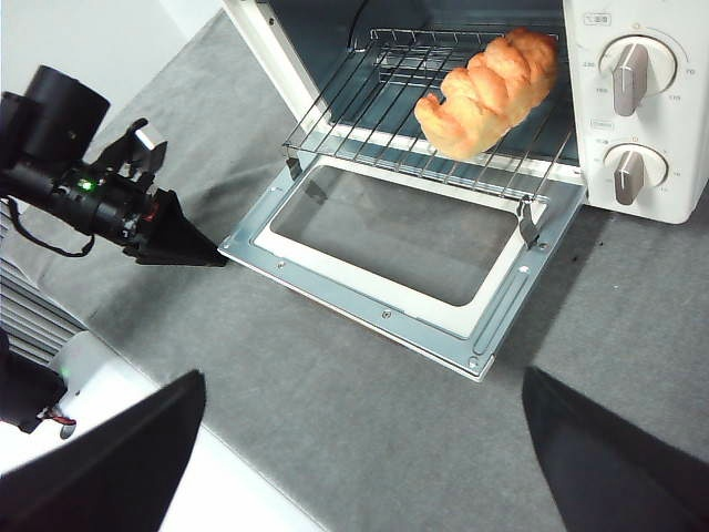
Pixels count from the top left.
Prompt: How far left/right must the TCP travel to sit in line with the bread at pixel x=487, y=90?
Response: Right by 0.084 meters.

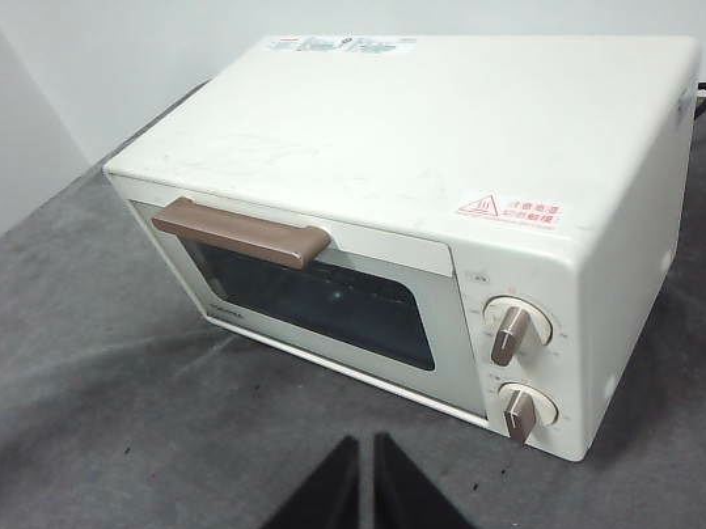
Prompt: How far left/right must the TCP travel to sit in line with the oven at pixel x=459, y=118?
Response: Right by 0.057 meters.

